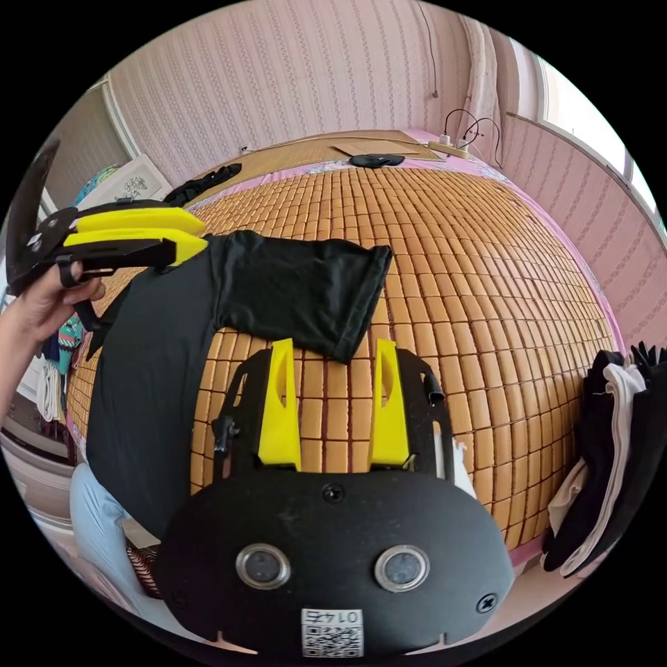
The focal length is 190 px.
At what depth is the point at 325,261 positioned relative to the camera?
27.9 centimetres

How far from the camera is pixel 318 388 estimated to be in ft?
0.680

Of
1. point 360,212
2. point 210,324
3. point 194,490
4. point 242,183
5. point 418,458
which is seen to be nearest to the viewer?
point 418,458

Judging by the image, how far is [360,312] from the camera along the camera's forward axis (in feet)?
0.766

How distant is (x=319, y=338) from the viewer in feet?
0.742

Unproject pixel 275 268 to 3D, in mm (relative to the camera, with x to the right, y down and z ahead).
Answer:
(-97, -116, 298)

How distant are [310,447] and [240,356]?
146 millimetres

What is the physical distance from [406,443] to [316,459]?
0.487 feet

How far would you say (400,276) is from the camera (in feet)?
0.859

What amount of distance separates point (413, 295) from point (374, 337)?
0.083 m

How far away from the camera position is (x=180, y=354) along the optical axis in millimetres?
254

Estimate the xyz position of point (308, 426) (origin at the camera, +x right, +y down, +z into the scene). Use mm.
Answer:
(-27, 91, 190)

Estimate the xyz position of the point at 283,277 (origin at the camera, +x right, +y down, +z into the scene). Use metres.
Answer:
(-0.079, -0.095, 0.285)

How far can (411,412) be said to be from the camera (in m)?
0.071

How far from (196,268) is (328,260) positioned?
311mm

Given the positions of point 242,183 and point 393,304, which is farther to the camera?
point 242,183

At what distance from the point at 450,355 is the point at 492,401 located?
0.243 feet

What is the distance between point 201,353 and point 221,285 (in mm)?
128

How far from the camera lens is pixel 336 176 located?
18.45 inches

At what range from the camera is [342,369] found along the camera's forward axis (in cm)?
21.3

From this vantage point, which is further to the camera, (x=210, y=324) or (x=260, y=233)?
(x=260, y=233)

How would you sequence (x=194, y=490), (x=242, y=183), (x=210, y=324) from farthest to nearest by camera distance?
(x=242, y=183)
(x=210, y=324)
(x=194, y=490)
